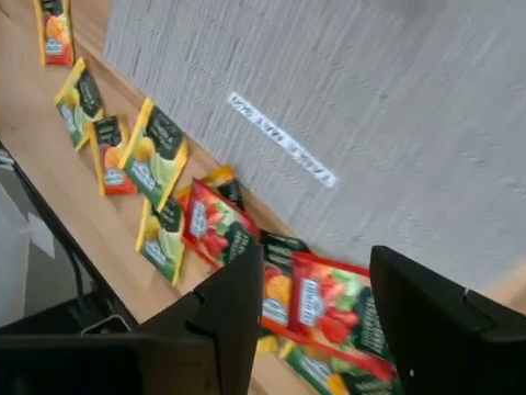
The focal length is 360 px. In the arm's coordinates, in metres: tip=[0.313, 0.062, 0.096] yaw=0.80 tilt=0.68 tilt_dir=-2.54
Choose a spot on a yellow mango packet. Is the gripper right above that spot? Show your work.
Yellow mango packet: at (159, 245)
Going straight down, the gripper lands at: (433, 197)
Error right in the image ≈ -0.236 m
Error up in the image ≈ -0.077 m
Image right, in the arm's axes = (cos(yaw), sin(yaw)) = (cos(0.80), sin(0.80)) = (0.697, 0.717)
Image up, in the arm's axes = (-sin(yaw), cos(yaw)) = (-0.717, 0.697)
Move = error right × image right + error up × image up = -0.236 × (0.697, 0.717) + (-0.077) × (-0.717, 0.697) = (-0.109, -0.223) m
New position = tip + move = (0.313, 0.062) + (-0.109, -0.223) = (0.204, -0.161) m
Distance to move = √((-0.109)² + (-0.223)²) = 0.248 m
Lined up (within 0.02 m)? 0.248 ≥ 0.02, so no
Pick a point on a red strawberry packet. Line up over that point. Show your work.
Red strawberry packet: at (220, 232)
Going straight down, the gripper lands at: (433, 197)
Error right in the image ≈ -0.147 m
Error up in the image ≈ -0.045 m
Image right, in the arm's axes = (cos(yaw), sin(yaw)) = (cos(0.80), sin(0.80)) = (0.697, 0.717)
Image up, in the arm's axes = (-sin(yaw), cos(yaw)) = (-0.717, 0.697)
Move = error right × image right + error up × image up = -0.147 × (0.697, 0.717) + (-0.045) × (-0.717, 0.697) = (-0.070, -0.137) m
New position = tip + move = (0.313, 0.062) + (-0.070, -0.137) = (0.243, -0.075) m
Distance to move = √((-0.070)² + (-0.137)²) = 0.154 m
Already lined up (within 0.02 m)? 0.154 ≥ 0.02, so no
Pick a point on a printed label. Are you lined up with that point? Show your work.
Printed label: at (242, 105)
Going straight down, the gripper lands at: (433, 197)
Error right in the image ≈ -0.132 m
Error up in the image ≈ 0.048 m
Image right, in the arm's axes = (cos(yaw), sin(yaw)) = (cos(0.80), sin(0.80)) = (0.697, 0.717)
Image up, in the arm's axes = (-sin(yaw), cos(yaw)) = (-0.717, 0.697)
Move = error right × image right + error up × image up = -0.132 × (0.697, 0.717) + 0.048 × (-0.717, 0.697) = (-0.126, -0.061) m
New position = tip + move = (0.313, 0.062) + (-0.126, -0.061) = (0.187, 0.001) m
Distance to move = √((-0.126)² + (-0.061)²) = 0.140 m
Lined up (within 0.02 m)? 0.140 ≥ 0.02, so no
